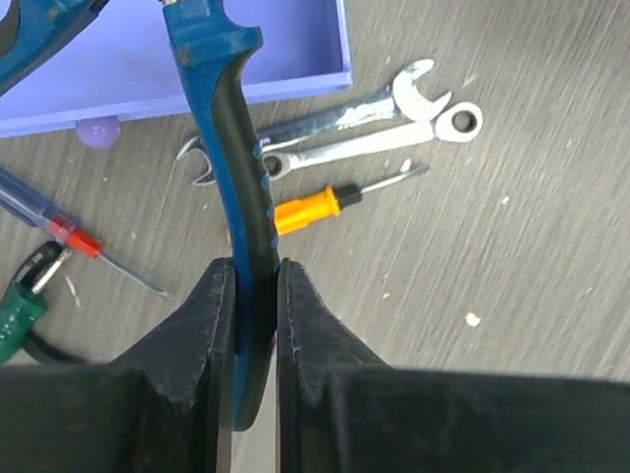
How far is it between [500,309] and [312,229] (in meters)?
0.131

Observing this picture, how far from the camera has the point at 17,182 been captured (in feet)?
1.174

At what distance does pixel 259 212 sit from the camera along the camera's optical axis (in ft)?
0.428

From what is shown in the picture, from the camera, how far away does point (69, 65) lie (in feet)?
0.868

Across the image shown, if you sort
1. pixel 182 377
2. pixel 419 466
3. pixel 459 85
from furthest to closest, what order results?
pixel 459 85 → pixel 182 377 → pixel 419 466

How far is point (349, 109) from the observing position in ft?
1.133

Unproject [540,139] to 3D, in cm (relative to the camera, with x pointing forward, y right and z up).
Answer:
(35.1, 13.6, 5.9)

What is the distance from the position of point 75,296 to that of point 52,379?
0.380 meters

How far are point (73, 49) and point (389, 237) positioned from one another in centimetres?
21.7

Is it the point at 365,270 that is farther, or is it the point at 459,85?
the point at 365,270

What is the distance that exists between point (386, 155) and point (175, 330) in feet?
0.915

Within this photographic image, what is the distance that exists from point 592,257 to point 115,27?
0.311 meters

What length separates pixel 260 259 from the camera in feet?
0.436

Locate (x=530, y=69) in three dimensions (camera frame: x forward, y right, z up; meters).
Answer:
(0.343, 0.128, 0.100)

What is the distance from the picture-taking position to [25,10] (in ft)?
0.363

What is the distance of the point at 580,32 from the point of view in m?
0.338

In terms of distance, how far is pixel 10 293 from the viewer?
0.354 m

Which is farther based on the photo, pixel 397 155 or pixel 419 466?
pixel 397 155

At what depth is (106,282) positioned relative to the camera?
378mm

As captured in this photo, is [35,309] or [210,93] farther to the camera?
[35,309]

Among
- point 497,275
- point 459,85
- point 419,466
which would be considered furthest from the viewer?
point 497,275

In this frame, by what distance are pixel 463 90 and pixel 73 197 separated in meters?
0.262

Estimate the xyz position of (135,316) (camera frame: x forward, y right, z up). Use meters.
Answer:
(0.383, -0.125, -0.056)
